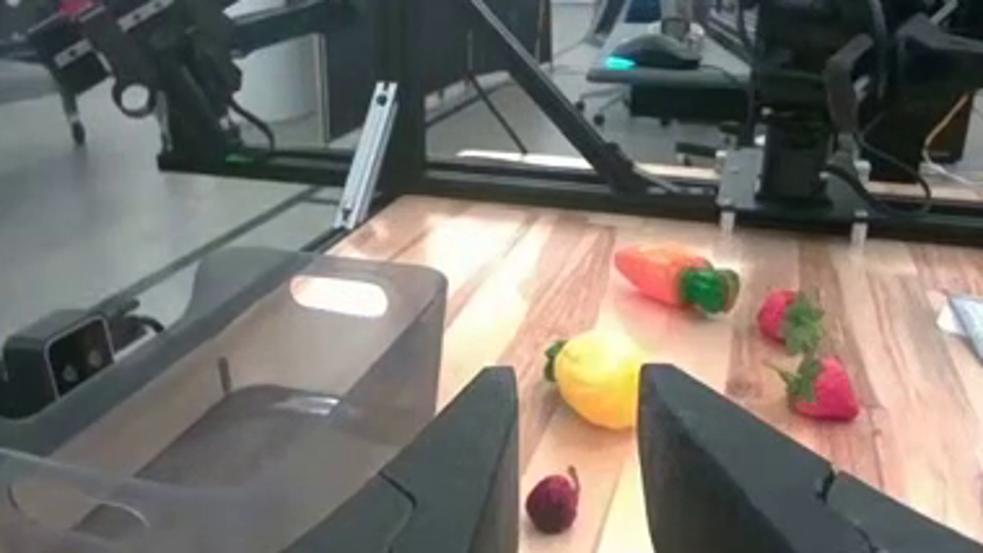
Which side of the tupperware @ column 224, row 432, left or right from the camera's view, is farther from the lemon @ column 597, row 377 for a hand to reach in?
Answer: left
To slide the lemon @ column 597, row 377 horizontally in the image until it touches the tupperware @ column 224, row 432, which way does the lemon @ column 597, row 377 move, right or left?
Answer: left
